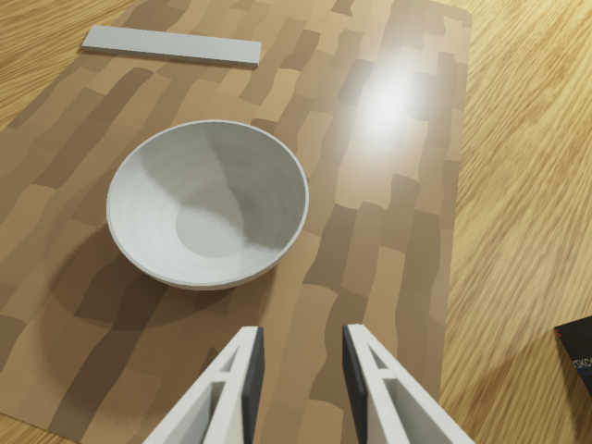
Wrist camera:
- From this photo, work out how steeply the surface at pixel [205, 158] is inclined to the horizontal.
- 39 deg.
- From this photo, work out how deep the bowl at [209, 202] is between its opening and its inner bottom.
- 3.6 cm.
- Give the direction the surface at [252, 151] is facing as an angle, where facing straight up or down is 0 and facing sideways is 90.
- 56 deg.
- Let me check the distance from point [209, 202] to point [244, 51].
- 17.4 cm.
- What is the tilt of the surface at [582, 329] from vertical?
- 0 deg.
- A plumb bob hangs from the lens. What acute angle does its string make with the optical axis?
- 30 deg.
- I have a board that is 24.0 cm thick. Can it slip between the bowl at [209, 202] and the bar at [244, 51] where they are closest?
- No.
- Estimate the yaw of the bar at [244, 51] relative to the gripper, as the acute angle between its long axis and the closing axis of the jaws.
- 3 deg.
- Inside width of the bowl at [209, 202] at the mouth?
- 11.9 cm.
